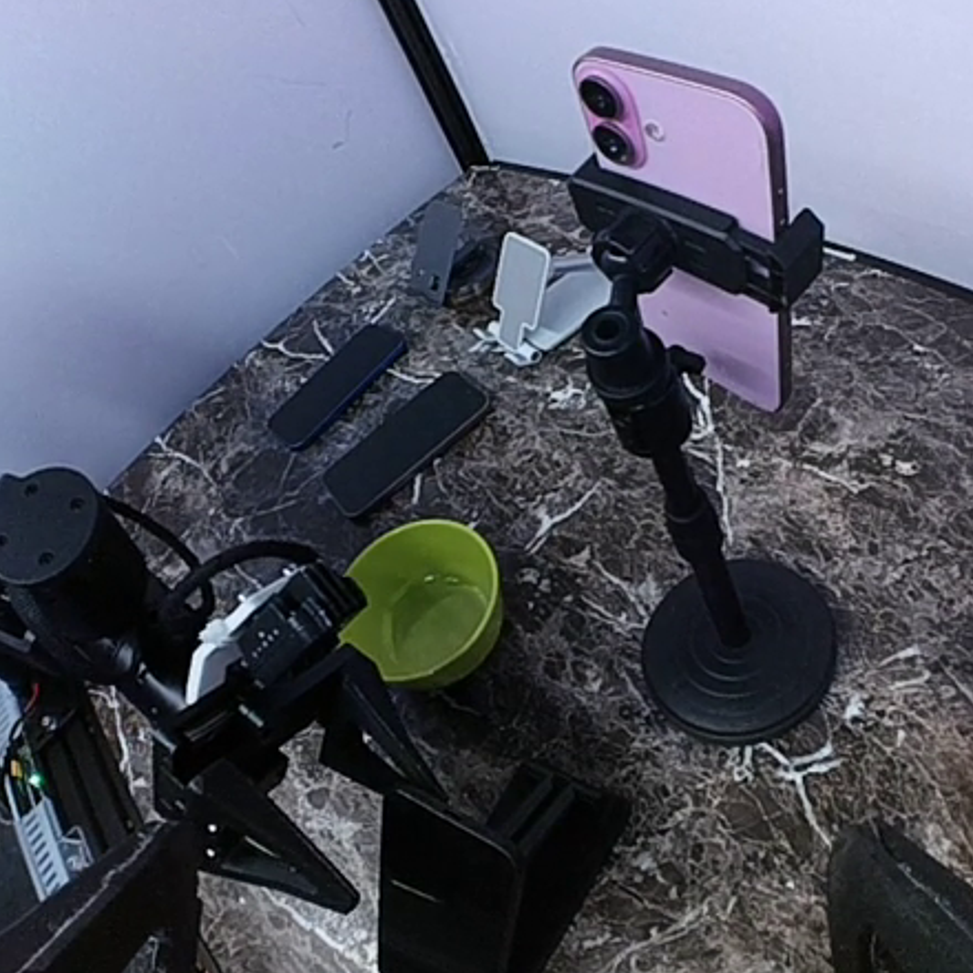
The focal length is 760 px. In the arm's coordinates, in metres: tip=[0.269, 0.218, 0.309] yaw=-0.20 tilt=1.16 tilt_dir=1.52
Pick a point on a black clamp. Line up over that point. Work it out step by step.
Black clamp: pixel (715, 250)
Spot straight below the gripper: (714, 966)
Offset right in the image: about 0.053 m
Offset up in the image: about 0.176 m
Image right, in the arm's axes = (cos(yaw), sin(yaw)) = (cos(-0.20), sin(-0.20)) = (0.980, -0.199)
Image up, in the arm's axes = (-sin(yaw), cos(yaw)) = (0.199, 0.980)
Move = offset right * image right + offset up * image up = 0.053 * (0.980, -0.199) + 0.176 * (0.199, 0.980) = (0.087, 0.162) m
New position = tip + move = (0.269, 0.218) + (0.087, 0.162) = (0.356, 0.380) m
Distance to move = sqrt(0.087^2 + 0.162^2) = 0.184 m
Lined up before moving (within 0.02 m)? 0.184 >= 0.02, so no
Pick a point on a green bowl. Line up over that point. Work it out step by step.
Green bowl: pixel (430, 578)
Spot straight below the gripper: (714, 966)
Offset right in the image: about -0.155 m
Offset up in the image: about 0.253 m
Image right, in the arm's axes = (cos(yaw), sin(yaw)) = (cos(-0.20), sin(-0.20)) = (0.980, -0.199)
Image up, in the arm's axes = (-sin(yaw), cos(yaw)) = (0.199, 0.980)
Move = offset right * image right + offset up * image up = -0.155 * (0.980, -0.199) + 0.253 * (0.199, 0.980) = (-0.102, 0.279) m
New position = tip + move = (0.269, 0.218) + (-0.102, 0.279) = (0.167, 0.497) m
Distance to move = sqrt((-0.102)^2 + 0.279^2) = 0.297 m
Lined up before moving (within 0.02 m)? 0.297 >= 0.02, so no
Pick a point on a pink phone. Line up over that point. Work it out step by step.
Pink phone: pixel (695, 133)
Spot straight below the gripper: (714, 966)
Offset right in the image: about 0.056 m, after correcting for the viewing angle (in raw pixels, the point is left of the landing spot)
Offset up in the image: about 0.184 m
Image right, in the arm's axes = (cos(yaw), sin(yaw)) = (cos(-0.20), sin(-0.20)) = (0.980, -0.199)
Image up, in the arm's axes = (-sin(yaw), cos(yaw)) = (0.199, 0.980)
Move = offset right * image right + offset up * image up = 0.056 * (0.980, -0.199) + 0.184 * (0.199, 0.980) = (0.091, 0.169) m
New position = tip + move = (0.269, 0.218) + (0.091, 0.169) = (0.360, 0.387) m
Distance to move = sqrt(0.091^2 + 0.169^2) = 0.192 m
Lined up before moving (within 0.02 m)? 0.192 >= 0.02, so no
